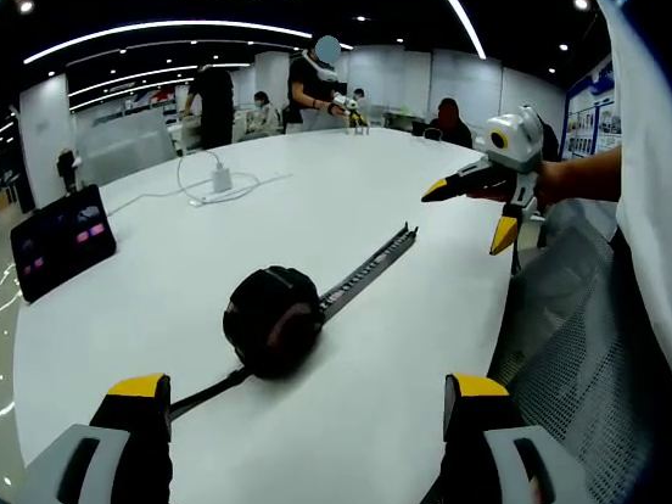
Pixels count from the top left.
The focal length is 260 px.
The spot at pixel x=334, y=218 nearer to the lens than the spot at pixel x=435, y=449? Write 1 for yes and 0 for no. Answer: 0
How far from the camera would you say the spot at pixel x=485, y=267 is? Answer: 37.6 cm
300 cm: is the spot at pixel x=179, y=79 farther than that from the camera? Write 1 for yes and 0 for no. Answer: 1
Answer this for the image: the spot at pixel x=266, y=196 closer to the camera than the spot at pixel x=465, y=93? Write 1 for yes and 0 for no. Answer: 1
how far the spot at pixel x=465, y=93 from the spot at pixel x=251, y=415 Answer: 590.8 cm
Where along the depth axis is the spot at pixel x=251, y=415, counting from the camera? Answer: 17.4 cm
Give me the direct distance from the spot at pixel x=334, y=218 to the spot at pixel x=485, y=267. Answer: 28.4 cm
